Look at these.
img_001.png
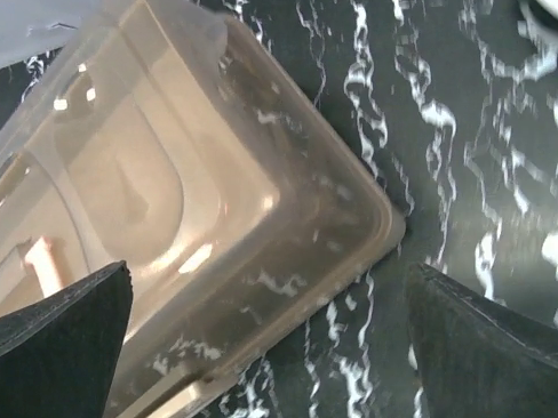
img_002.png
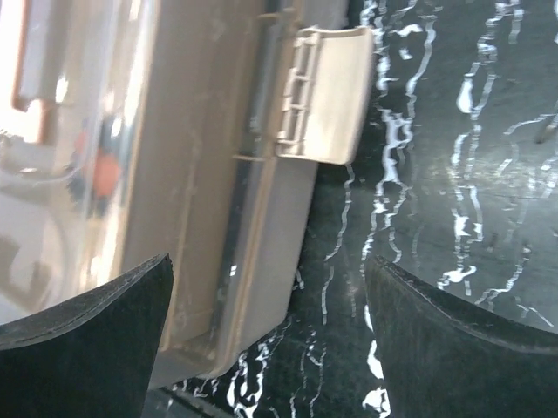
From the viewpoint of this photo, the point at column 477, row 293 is 28.9cm away.
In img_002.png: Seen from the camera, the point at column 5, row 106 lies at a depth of 24.8cm.
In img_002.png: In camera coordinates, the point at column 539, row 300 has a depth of 26.9cm.
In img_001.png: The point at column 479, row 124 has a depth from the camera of 38.2cm.
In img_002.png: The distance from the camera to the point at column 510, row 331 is 7.5cm.
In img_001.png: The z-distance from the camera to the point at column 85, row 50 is 27.7cm.
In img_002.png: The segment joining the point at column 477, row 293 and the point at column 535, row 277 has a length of 4.0cm.
